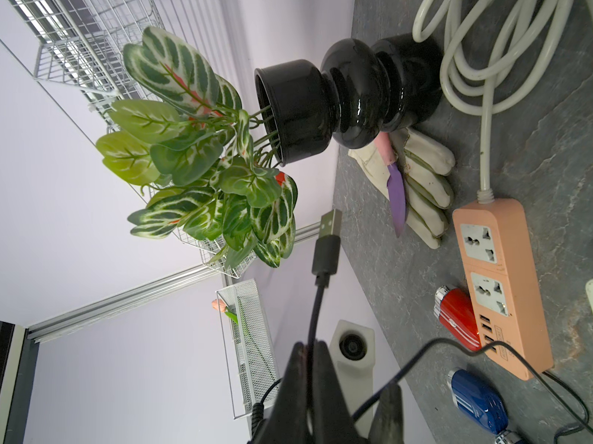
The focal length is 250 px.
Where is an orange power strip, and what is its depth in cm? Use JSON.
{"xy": [492, 231], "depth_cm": 22.0}
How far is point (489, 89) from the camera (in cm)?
20.3
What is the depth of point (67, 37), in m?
0.278
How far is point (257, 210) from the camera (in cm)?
20.2
